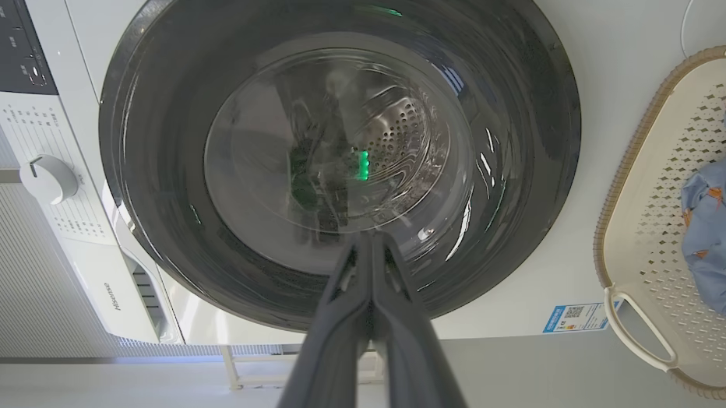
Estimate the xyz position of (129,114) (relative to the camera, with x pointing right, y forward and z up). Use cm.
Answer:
(-20.4, 33.0, 7.8)

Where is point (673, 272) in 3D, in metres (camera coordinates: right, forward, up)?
(0.367, 0.459, -0.082)

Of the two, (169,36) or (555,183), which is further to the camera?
(555,183)

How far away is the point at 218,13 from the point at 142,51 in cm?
6.8

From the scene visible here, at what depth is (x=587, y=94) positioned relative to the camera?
0.384 meters

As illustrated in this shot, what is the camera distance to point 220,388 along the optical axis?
5.426 ft

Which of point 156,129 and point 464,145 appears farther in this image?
point 464,145

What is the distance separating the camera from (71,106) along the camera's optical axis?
0.369 metres

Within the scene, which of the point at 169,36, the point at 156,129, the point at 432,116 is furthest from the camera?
the point at 432,116

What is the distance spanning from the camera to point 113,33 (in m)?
0.329

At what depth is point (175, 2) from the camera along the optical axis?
0.275m

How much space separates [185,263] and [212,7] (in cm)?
28.4

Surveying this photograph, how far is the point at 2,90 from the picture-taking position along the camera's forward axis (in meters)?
0.362

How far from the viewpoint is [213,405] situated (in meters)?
1.596

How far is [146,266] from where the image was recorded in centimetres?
49.9

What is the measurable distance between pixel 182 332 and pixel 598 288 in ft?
1.998

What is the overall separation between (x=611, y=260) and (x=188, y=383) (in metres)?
1.763

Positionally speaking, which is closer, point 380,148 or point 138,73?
point 138,73

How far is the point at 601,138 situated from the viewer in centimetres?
41.7

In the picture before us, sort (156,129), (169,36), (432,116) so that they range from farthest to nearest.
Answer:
(432,116) → (156,129) → (169,36)

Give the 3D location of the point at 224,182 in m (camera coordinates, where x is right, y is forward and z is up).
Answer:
(-0.154, 0.430, 0.023)

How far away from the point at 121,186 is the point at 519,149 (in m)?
0.397
